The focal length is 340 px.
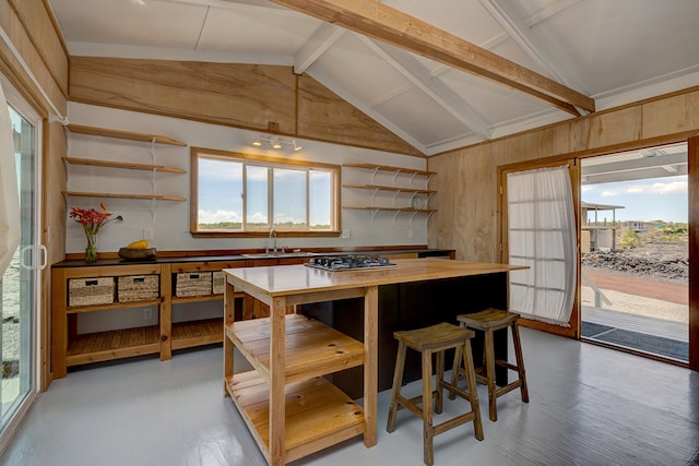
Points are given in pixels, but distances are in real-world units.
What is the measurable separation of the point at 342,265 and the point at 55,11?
303cm

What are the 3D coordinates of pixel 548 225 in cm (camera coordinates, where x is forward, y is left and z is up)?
(392, -229, 9)

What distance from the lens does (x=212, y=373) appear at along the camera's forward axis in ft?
9.10

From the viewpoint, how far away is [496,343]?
2.69 m

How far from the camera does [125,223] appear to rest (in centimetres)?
342

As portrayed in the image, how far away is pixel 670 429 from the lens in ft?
6.63

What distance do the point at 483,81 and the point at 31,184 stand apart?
420 centimetres

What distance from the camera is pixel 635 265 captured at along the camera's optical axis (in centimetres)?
467

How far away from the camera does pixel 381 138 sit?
16.8 feet

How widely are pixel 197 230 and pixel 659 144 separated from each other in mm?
4618

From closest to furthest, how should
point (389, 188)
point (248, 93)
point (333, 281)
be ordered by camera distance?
point (333, 281) < point (248, 93) < point (389, 188)

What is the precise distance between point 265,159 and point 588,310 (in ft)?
16.9

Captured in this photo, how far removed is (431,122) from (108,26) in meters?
3.78

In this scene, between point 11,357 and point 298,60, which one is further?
point 298,60

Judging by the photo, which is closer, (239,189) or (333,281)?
(333,281)

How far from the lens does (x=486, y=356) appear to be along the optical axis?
2148mm

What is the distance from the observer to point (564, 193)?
12.3ft

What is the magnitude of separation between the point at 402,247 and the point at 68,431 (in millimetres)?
4250

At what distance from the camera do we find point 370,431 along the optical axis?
1.85 meters

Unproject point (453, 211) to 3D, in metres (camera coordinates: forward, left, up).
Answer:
(5.10, -1.56, 0.33)

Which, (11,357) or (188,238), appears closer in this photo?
(11,357)

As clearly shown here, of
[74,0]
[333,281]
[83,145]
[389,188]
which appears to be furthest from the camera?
[389,188]

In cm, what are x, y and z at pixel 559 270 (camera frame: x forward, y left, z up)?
(382, -236, -42)
